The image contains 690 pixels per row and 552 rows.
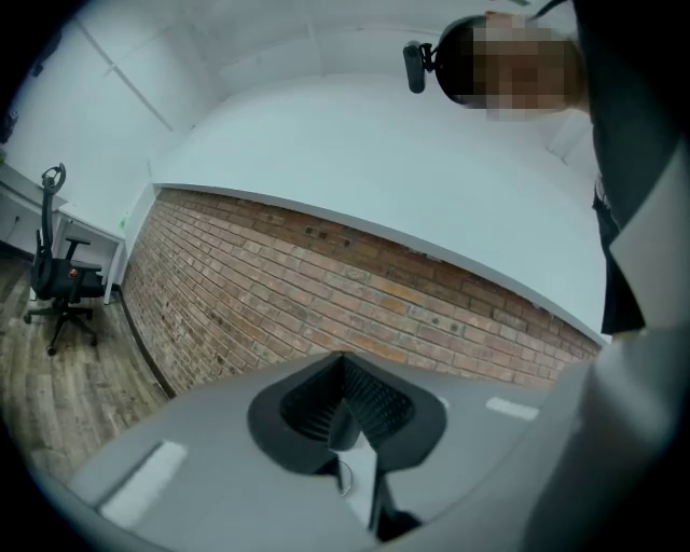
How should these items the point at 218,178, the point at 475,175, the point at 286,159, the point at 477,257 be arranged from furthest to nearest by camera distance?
the point at 218,178, the point at 286,159, the point at 475,175, the point at 477,257

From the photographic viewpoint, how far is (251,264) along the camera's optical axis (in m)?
0.725

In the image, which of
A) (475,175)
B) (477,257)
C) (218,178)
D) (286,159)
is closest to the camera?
(477,257)

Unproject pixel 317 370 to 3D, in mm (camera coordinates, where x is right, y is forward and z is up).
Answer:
(-15, 81, -52)

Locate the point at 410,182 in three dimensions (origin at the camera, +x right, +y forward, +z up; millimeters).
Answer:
(251, 551, 358)

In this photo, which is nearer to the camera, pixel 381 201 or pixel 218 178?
pixel 381 201

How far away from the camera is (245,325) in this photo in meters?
0.660

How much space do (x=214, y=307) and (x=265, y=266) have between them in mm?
371

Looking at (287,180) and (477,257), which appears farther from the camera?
(287,180)

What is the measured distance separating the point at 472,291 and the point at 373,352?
47.1 cm

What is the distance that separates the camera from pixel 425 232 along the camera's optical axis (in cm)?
50.5

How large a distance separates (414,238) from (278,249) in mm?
579

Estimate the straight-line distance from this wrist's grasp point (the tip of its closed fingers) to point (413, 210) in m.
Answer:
0.554

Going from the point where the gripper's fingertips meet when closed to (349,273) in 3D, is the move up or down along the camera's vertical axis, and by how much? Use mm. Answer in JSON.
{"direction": "up", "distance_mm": 64}

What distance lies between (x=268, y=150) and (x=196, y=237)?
718 millimetres

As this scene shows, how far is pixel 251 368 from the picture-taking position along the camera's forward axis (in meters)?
0.611

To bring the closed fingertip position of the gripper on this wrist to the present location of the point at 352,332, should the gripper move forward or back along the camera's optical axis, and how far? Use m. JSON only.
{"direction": "forward", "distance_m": 0.490}

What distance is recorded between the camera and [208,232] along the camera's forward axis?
2.724 ft

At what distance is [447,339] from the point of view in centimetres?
54.4

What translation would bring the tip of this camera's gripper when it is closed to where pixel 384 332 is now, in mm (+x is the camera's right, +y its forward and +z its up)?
(141, 475, -159)

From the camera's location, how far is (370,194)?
56.2 centimetres

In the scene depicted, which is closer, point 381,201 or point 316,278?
point 381,201

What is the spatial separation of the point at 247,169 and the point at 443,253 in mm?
1012

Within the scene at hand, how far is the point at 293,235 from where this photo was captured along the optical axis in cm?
72.8

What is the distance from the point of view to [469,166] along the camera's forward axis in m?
0.535

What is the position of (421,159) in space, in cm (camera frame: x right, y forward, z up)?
(32.6, 57.1, 49.9)

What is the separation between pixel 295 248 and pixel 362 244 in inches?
11.69
